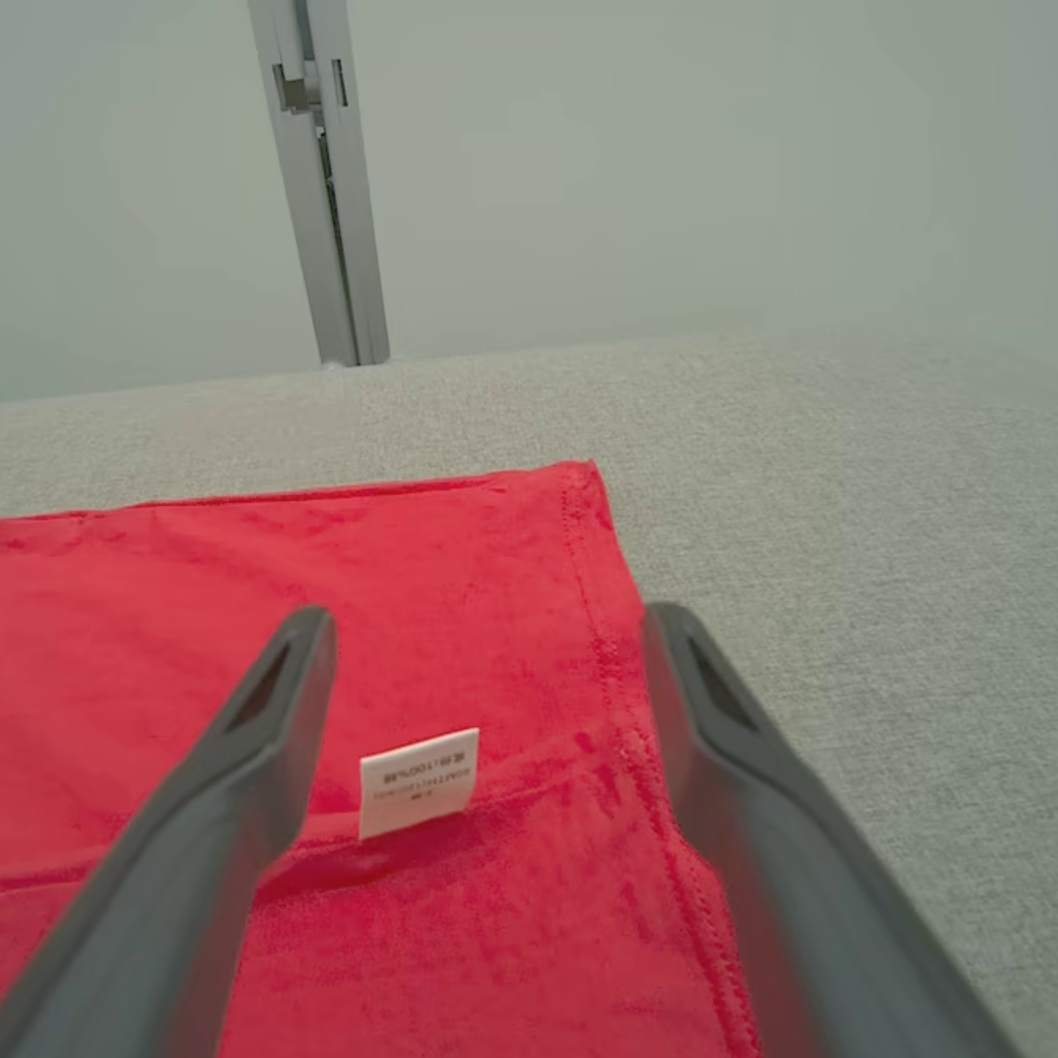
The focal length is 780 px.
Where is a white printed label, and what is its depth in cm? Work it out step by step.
Location: (415, 777)
Edges: (362, 799), (475, 767)
Span in the image = √((475 − 362)² + (799 − 767)²) = 117 px
Physical span ≈ 2.6 cm
Depth = focal length × physical span / span in the image = 780 × 2.6 / 117 = 17.3 cm
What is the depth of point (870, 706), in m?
0.225
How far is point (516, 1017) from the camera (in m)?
0.162
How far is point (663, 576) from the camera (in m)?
0.273
